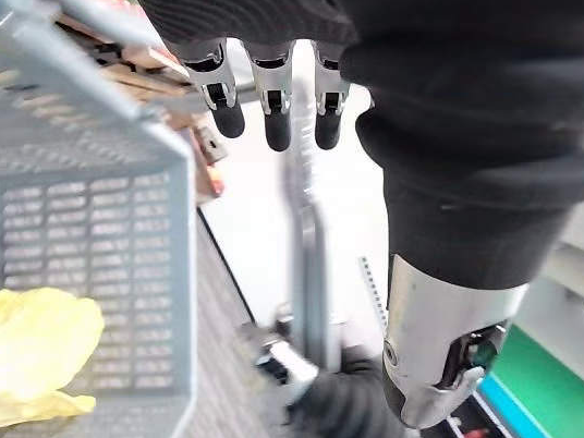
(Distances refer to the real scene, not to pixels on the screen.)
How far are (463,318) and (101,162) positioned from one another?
0.33 metres

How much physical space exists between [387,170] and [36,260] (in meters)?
0.37

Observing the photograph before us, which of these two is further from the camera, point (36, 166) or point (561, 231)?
point (36, 166)

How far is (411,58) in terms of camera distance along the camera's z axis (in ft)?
0.17

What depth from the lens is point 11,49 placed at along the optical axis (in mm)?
144

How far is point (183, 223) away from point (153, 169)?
60mm

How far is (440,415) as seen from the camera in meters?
0.11

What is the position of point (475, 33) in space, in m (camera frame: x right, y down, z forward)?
(0.025, -0.026, 0.044)

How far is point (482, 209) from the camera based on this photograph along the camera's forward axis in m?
0.06

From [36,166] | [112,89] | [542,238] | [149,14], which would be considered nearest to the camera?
[542,238]

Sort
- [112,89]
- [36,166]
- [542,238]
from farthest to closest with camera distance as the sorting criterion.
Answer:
[36,166] → [112,89] → [542,238]

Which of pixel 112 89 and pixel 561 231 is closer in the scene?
pixel 561 231

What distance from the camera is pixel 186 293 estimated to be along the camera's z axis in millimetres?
343

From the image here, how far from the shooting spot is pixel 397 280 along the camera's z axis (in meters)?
0.09

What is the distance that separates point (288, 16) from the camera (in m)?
0.08

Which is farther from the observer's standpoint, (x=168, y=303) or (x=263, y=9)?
(x=168, y=303)

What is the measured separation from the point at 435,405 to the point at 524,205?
8.4 centimetres

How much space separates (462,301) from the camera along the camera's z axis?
0.07 metres

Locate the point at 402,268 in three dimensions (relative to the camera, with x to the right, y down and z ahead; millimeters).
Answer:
(28, 12, 81)

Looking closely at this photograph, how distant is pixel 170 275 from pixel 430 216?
0.32m

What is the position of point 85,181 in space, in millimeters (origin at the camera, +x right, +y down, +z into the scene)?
(-195, -35, 325)

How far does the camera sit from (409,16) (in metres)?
0.05
